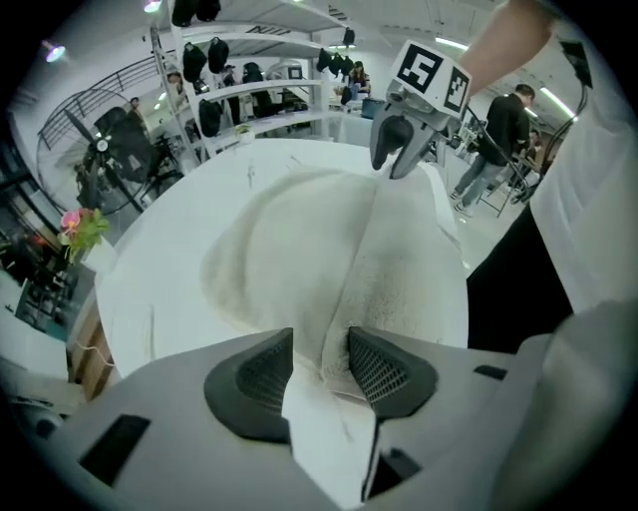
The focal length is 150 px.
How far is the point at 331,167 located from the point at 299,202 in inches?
5.65

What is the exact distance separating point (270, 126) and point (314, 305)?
63.15 inches

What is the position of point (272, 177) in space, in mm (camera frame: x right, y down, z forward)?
(-99, -164, 287)

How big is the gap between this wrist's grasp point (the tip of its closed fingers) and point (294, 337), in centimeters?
4.1

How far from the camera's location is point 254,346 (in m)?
0.077

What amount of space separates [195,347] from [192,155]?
1926mm

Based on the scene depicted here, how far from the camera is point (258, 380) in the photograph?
0.220 ft

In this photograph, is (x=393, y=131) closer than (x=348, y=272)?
No

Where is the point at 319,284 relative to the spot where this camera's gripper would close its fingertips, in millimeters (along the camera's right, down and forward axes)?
(-8, -23, 43)

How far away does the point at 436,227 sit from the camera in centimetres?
19.7

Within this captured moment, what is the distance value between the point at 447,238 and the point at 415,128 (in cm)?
17.1

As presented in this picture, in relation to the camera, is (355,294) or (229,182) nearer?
(355,294)

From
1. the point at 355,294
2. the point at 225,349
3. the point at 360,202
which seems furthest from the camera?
the point at 360,202

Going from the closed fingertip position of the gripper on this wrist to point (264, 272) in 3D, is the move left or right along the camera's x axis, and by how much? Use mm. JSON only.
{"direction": "left", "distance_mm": 71}

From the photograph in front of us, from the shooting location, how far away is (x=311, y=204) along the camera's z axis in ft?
0.755

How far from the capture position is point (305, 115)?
1.392 m

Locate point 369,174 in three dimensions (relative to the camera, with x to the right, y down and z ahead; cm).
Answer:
(10.5, -17.2, 28.8)

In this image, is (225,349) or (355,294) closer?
(225,349)

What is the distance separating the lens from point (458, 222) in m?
1.342

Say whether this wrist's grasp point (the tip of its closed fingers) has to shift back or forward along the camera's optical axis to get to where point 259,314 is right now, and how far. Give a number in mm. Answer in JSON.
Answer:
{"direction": "forward", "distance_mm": 28}

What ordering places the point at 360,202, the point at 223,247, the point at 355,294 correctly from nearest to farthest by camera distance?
the point at 355,294 → the point at 223,247 → the point at 360,202

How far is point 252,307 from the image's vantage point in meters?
0.141

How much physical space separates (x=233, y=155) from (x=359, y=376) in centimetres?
59.4

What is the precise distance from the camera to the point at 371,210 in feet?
0.712

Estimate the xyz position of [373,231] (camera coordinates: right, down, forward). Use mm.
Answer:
(61, -28, 166)

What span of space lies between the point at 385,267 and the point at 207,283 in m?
0.202

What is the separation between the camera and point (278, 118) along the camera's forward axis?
1282mm
